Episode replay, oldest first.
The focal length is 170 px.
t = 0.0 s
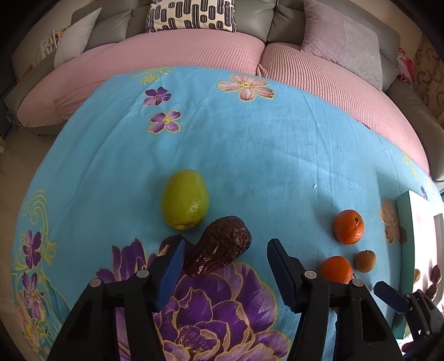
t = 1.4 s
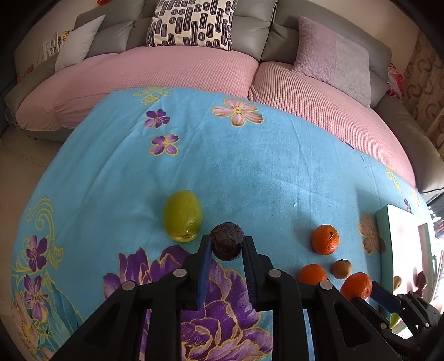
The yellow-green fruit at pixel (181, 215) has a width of 3.7 cm.
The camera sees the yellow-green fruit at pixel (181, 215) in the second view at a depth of 14.5 cm.
